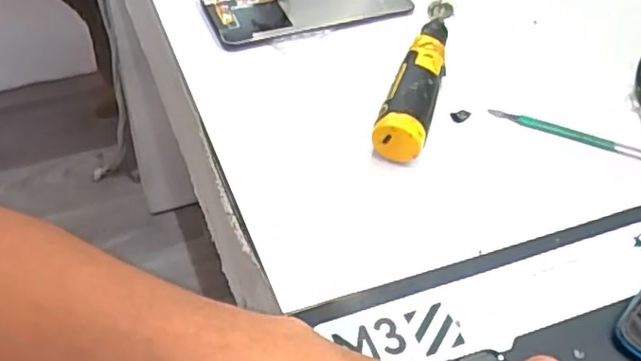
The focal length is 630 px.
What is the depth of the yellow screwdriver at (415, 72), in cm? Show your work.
Opposite edges: (443, 0), (390, 162)
Physical span parallel to the image plane: about 11.8 cm
Apparent span = sqrt((443 - 390)^2 + (162 - 0)^2) = 170 px
Distance = focal length * physical span / apparent span = 630 * 11.8 / 170 = 43.7 cm
